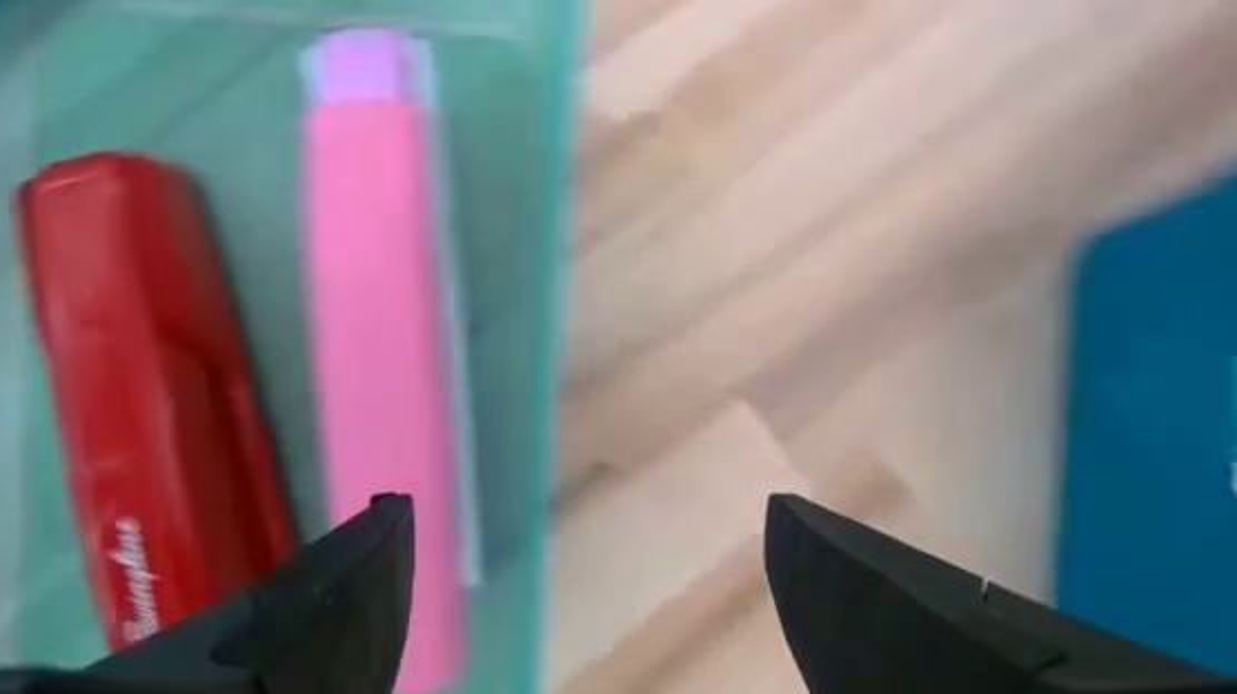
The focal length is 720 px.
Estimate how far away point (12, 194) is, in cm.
23.5
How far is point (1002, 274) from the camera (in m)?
0.246
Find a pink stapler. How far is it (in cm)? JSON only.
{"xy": [381, 334], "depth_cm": 17.1}
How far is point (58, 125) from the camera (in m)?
0.234
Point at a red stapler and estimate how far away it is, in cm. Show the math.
Position in the image: (150, 401)
Endpoints: (54, 413), (253, 366)
Span in pixels = √((253 - 54)² + (413 - 366)²) = 204 px
Real span ≈ 5.7 cm
Depth = focal length × real span / span in pixels = 720 × 5.7 / 204 = 20.1 cm
